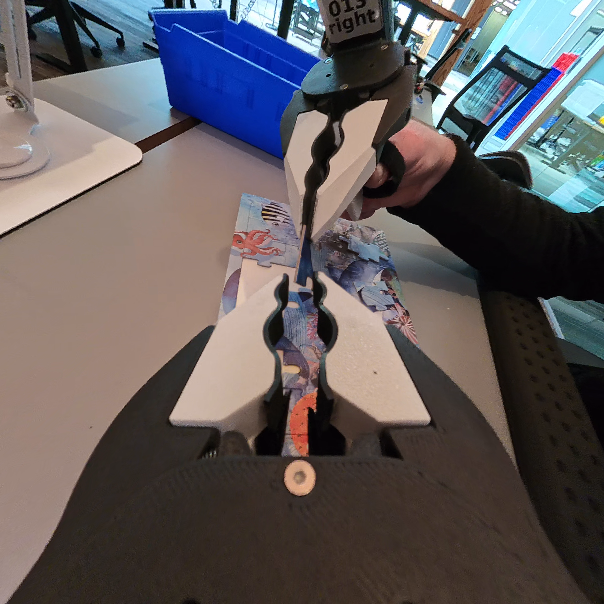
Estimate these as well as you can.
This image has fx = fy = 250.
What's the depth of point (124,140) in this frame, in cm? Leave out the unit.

31.6

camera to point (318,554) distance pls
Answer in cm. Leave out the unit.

4.0

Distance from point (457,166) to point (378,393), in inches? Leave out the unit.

10.8

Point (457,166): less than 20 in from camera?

yes

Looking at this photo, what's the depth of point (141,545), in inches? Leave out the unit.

1.6

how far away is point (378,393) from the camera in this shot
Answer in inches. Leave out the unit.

2.7

